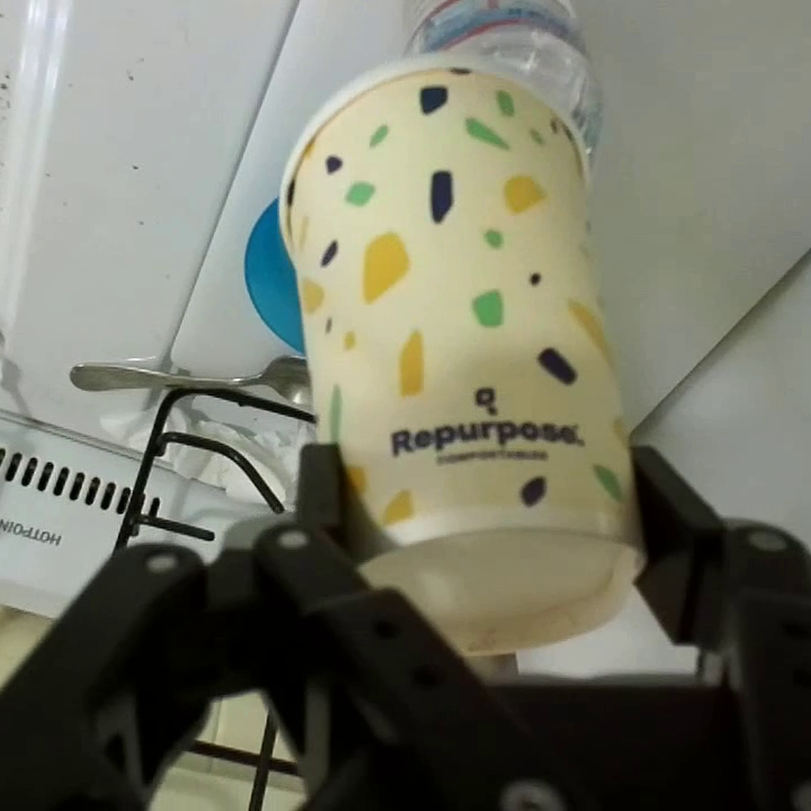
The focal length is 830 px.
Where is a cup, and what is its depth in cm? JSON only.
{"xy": [433, 187], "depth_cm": 17.3}
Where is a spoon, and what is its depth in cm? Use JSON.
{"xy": [283, 375], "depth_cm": 53.1}
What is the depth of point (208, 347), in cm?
53.3
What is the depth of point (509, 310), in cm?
15.8
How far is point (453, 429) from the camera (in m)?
0.15
